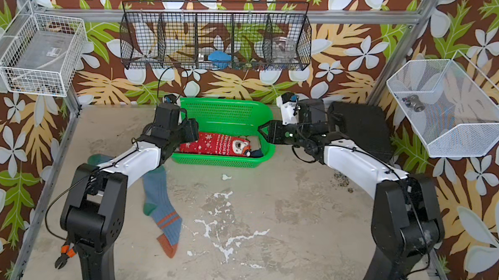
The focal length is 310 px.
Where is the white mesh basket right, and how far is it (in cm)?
(454, 110), 83.1 cm
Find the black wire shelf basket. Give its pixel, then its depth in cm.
(161, 35), 98.8 cm
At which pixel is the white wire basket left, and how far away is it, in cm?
(38, 55), 86.2 cm
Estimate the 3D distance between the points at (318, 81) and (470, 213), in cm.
62.2
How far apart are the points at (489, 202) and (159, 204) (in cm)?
84.5
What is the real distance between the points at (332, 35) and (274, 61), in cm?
21.9
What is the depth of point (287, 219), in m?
0.937
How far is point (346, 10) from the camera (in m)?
0.953
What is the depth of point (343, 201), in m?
0.974
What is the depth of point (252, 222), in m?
0.920
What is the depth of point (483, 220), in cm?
74.5
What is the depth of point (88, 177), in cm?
53.8
